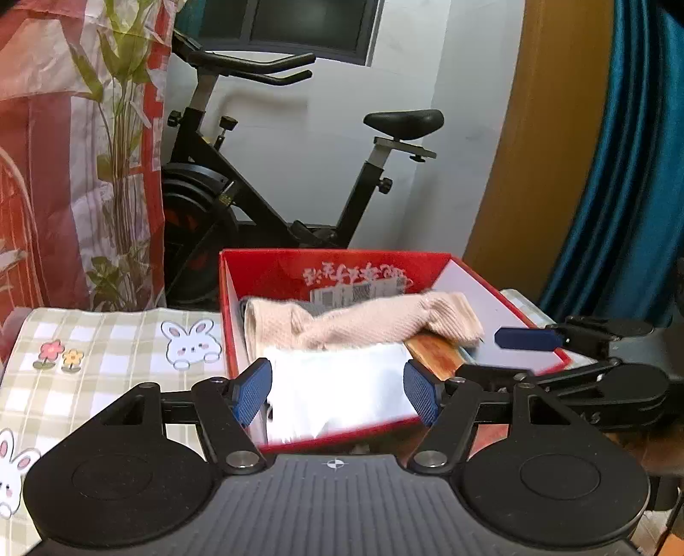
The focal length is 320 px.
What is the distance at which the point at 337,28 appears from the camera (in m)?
0.996

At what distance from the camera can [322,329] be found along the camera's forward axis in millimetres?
299

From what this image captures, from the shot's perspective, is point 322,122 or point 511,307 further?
point 322,122

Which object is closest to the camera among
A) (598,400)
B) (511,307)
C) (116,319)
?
(598,400)

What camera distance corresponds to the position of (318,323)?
30.2 centimetres

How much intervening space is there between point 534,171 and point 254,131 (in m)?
0.964

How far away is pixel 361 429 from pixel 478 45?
1126mm

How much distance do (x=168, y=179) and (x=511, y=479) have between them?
3.437 feet

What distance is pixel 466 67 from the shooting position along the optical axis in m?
0.825

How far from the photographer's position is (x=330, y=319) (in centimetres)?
30.7

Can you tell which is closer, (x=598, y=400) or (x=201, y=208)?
(x=598, y=400)

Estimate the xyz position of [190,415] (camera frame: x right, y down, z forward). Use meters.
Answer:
(-0.045, 0.039, 0.086)

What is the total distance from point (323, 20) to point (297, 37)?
0.135 m

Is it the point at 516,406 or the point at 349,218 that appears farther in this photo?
the point at 349,218

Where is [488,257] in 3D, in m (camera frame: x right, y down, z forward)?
(0.401, -0.082, 0.772)

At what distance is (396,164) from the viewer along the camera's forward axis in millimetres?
1220

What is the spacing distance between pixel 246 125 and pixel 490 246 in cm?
95.2

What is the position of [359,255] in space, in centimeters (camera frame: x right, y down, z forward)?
(2.7, -3.9, 37.5)

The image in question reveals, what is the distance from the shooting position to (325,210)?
1283 mm

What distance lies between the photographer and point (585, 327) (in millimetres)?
191

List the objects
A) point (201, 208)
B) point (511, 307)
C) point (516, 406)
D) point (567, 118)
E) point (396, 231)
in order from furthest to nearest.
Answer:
point (396, 231) > point (201, 208) > point (567, 118) > point (511, 307) > point (516, 406)

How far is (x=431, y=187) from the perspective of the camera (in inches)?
43.49

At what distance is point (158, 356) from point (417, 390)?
326 millimetres
